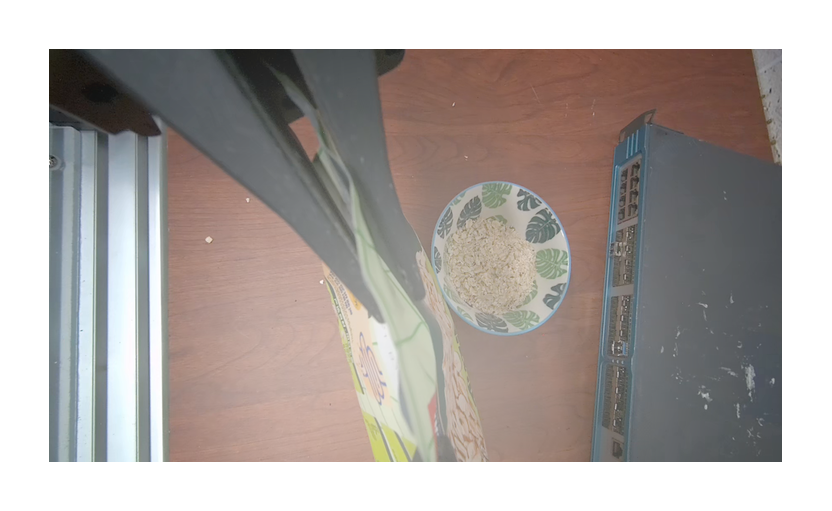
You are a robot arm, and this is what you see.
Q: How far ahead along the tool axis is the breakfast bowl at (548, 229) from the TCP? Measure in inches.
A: 7.5 inches
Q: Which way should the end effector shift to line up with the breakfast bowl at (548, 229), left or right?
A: Right
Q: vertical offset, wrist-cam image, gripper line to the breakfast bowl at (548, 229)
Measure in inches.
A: Up by 0.9 inches
